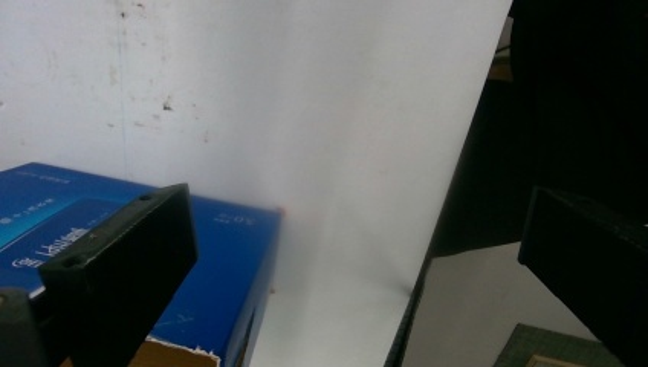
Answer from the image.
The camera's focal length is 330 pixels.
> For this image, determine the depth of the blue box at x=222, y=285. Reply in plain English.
Approximately 21 centimetres.
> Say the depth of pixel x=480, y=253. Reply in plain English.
I'd say 104 centimetres.
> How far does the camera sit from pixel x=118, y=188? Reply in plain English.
It's about 30 centimetres away.
